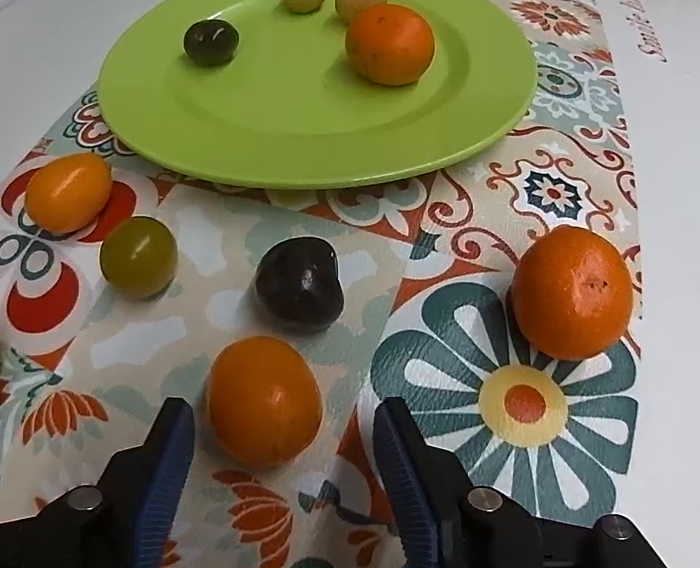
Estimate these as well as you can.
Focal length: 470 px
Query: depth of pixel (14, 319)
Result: Pixel (14, 319) sits about 5.8 inches away.
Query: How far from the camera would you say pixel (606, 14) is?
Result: Somewhere near 11.3 inches.
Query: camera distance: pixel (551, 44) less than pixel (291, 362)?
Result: No.
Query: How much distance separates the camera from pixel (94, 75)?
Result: About 9.1 inches from the camera.
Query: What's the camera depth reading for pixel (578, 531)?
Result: Around 3.0 inches.
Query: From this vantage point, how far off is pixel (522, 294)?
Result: I'd estimate 5.3 inches.
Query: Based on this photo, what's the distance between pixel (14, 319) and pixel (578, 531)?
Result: I get 7.5 inches.
